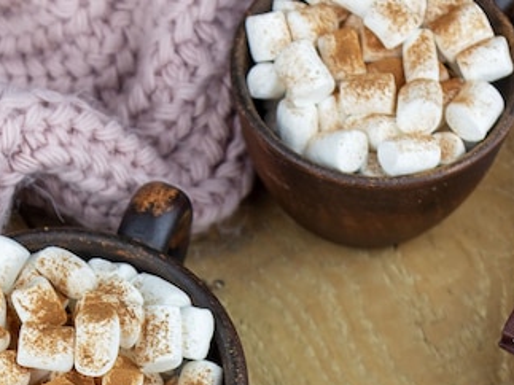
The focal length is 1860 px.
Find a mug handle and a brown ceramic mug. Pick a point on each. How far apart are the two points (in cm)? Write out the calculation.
Mug handle: pixel (159, 218), depth ≈ 55.9 cm
Brown ceramic mug: pixel (134, 247), depth ≈ 55.3 cm
Difference in the image plane ≈ 1.1 cm
Depth difference = 55.9 − 55.3 = 0.6 cm
Straight-line distance = √(difference in the image plane² + depth difference²) = √(1.1² + 0.6²) = 1.3 cm
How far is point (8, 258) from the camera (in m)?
0.546
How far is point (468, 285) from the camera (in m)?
0.617
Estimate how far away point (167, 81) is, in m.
0.607
